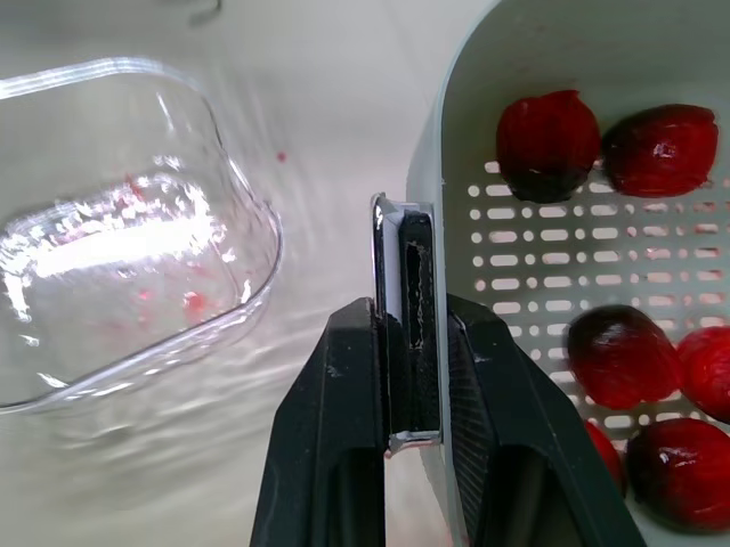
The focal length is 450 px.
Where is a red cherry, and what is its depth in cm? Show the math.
Pixel: (659, 150)
Edges: (660, 107), (660, 196)
Size in pixels = 196 − 107 = 89 px
Actual size ≈ 2.5 cm
Distance = focal length × actual size ÷ size in pixels = 450 × 2.5 ÷ 89 = 12.6 cm
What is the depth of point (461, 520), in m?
0.069
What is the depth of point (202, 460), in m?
0.226
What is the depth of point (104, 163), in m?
0.274
